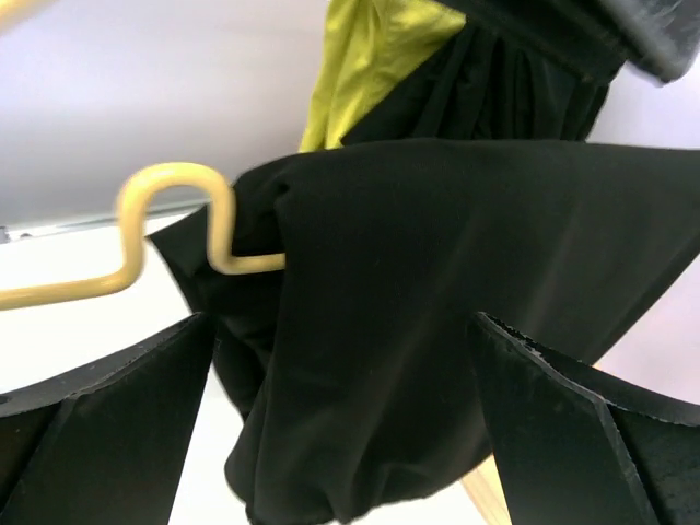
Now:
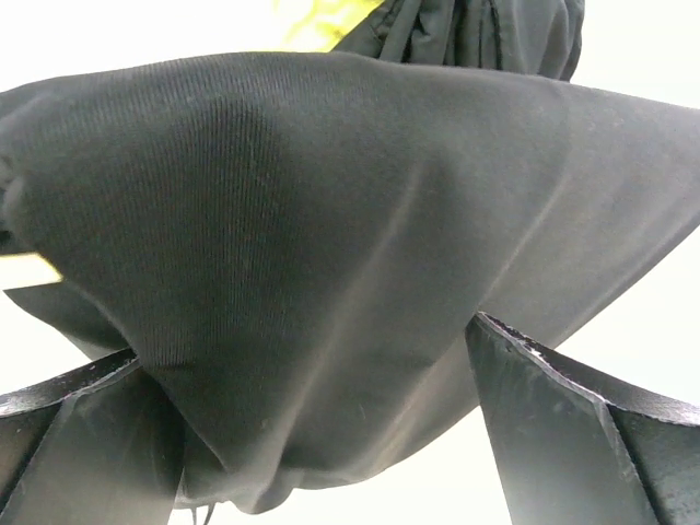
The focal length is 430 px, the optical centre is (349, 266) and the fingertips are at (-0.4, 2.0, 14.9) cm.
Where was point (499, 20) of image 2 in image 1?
[531, 68]
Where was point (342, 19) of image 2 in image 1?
[396, 68]
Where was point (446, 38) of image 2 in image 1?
[485, 85]
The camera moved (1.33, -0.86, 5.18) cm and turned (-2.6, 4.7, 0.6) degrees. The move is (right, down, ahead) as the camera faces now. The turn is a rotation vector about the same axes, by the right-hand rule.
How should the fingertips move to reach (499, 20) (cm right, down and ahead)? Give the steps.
Match in image 1: (531, 68)
Lens distortion: small
Without the rotation = (531, 68) rotated by (2.6, -4.7, -0.6) degrees = (492, 49)
Shift in y = 49 - 20 = 29 px
Pixels from centre = 49 - 266 = -217 px
Depth = (focal length * move down - pixels from centre * move ahead) / shift = (430 * (-0.86) - (-217) * 5.18) / 29 = (-369.8 - (-1124.06)) / 29 = 754.26 / 29 = 26.0 cm
Right of the camera ~ 9.1 cm
Down from the camera ~ -15.1 cm
From the fingertips = (right, down, depth) - fingertips = (9.1, -15.1, 26.0) - (-0.4, 2.0, 14.9) = (9.5, -17.1, 11.1) cm
Would closing now pinch that exact spot? no
